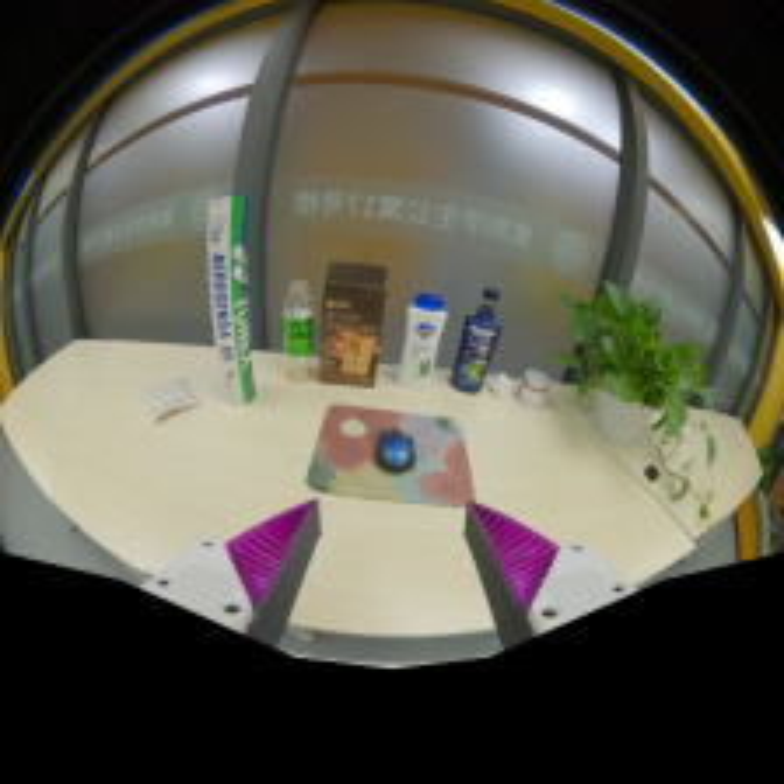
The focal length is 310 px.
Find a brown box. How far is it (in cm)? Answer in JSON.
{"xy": [355, 295], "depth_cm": 53.7}
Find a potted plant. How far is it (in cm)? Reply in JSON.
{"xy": [624, 355], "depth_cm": 50.1}
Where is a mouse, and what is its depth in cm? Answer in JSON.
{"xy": [397, 453], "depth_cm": 46.1}
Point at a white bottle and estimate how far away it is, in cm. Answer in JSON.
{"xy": [425, 320], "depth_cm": 58.1}
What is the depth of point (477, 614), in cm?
28.3
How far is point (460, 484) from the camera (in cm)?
45.8
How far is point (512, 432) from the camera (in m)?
0.588
